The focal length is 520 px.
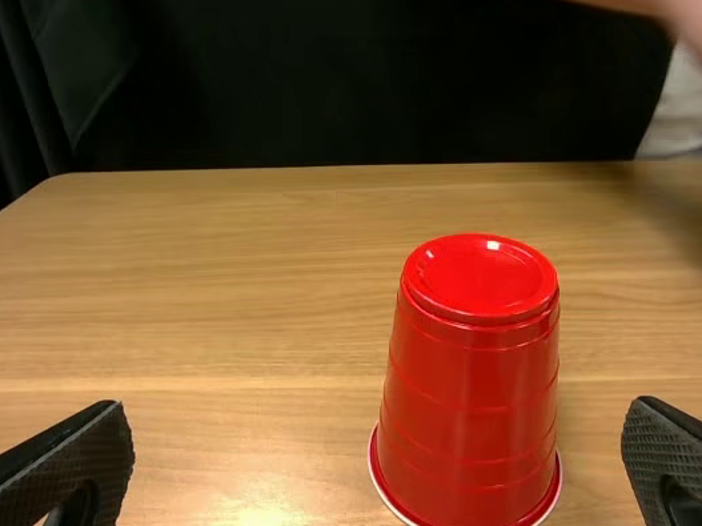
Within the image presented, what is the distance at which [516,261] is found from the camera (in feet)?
0.69

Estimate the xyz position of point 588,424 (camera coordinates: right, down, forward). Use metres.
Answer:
(0.128, 0.087, 0.276)

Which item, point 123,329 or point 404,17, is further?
point 404,17

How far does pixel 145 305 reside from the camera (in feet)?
1.28

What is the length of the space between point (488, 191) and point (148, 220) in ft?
1.12

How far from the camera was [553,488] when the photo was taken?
24.2cm

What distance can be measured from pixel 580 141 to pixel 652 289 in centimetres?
30.5

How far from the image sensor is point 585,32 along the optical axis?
563mm

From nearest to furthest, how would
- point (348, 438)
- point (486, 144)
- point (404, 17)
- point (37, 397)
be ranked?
point (348, 438)
point (37, 397)
point (404, 17)
point (486, 144)

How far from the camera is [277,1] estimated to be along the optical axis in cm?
57.2

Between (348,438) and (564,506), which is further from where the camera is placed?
(348,438)

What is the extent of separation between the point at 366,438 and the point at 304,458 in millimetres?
34

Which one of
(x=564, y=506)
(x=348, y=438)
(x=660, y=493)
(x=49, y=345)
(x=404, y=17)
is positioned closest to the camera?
(x=660, y=493)

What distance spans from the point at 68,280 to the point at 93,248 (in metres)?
0.05

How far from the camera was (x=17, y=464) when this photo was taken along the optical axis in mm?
66

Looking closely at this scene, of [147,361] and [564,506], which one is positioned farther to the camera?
[147,361]

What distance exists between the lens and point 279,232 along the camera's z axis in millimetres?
479

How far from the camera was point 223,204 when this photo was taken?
0.54 meters

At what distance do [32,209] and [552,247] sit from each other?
51.3cm

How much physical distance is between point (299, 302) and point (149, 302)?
112 mm

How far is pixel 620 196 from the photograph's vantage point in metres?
0.51

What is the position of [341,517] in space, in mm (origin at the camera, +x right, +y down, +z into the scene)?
(-4, 117, 240)

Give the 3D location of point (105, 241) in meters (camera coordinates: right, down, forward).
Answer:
(-0.222, -0.019, 0.479)
